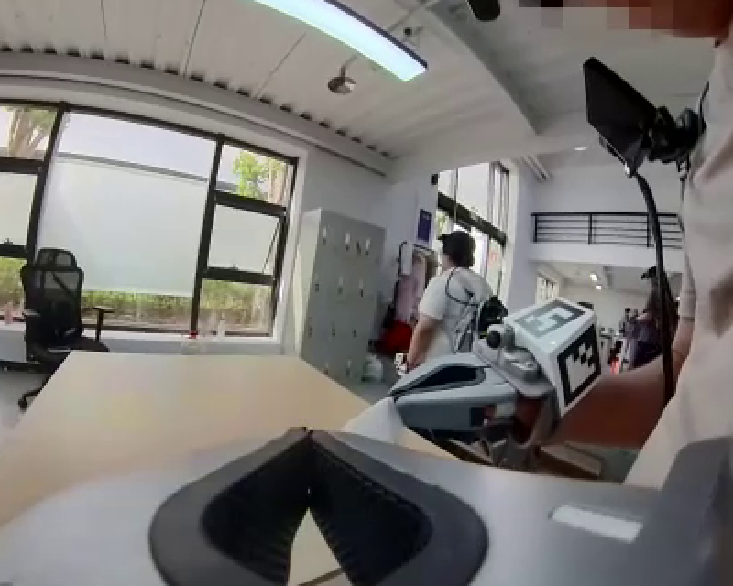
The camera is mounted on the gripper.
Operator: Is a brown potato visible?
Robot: no
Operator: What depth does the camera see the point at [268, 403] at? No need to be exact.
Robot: roughly 81 centimetres
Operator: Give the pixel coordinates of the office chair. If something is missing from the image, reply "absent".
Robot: [52, 293]
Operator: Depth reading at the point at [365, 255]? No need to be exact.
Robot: roughly 318 centimetres
